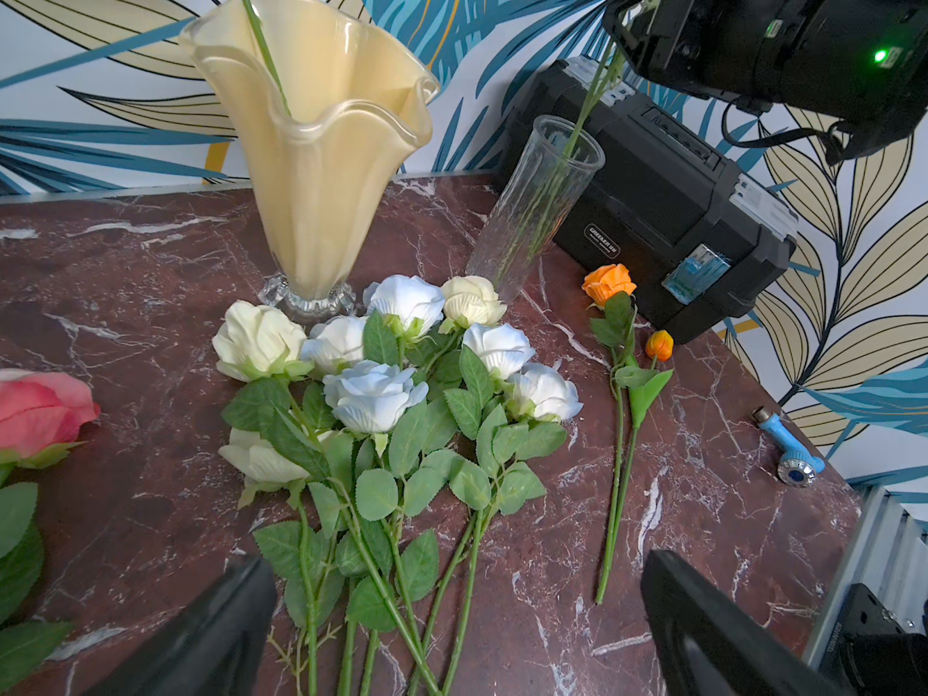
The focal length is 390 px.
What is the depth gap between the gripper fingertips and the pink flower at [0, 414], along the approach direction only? The forward distance from the fingertips along the gripper's axis to the pink flower at [0, 414] is 133 millimeters.
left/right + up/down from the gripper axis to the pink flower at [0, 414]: The alignment correction needed for the pink flower at [0, 414] in the gripper frame is 281 millimeters to the left and 54 millimeters down.
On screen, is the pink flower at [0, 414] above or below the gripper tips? In the 2D image, the pink flower at [0, 414] is above the gripper tips.
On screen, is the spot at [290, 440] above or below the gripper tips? The spot at [290, 440] appears above the gripper tips in the 2D image.
